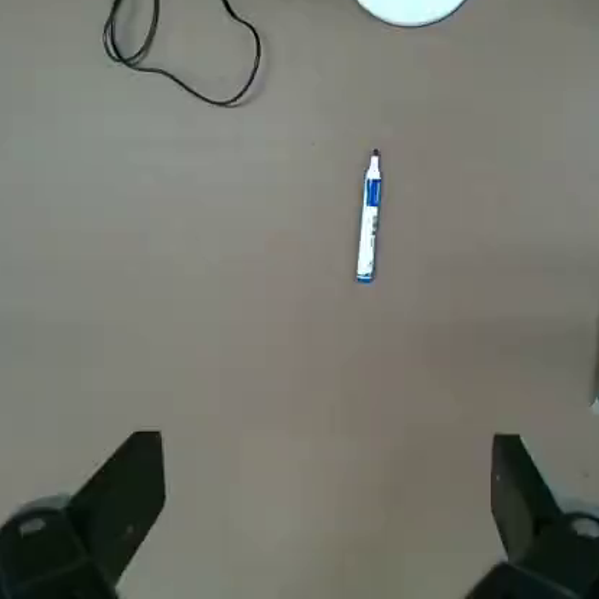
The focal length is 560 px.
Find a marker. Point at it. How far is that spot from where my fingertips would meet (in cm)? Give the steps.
Where the fingertips would meet: pixel (330, 442), depth ≈ 15.6 cm
Marker: pixel (373, 176), depth ≈ 57.7 cm
Forward = object depth − fingertip depth = 57.7 − 15.6 = 42.1 cm
Right of the fingertips ≈ 2.1 cm
Down from the fingertips ≈ -13.7 cm
Distance = √(forward² + right² + down²) = √(42.1² + 2.1² + (-13.7)²) = 44.3 cm
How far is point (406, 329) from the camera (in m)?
0.60
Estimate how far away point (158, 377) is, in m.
0.62
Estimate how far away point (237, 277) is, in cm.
60.1
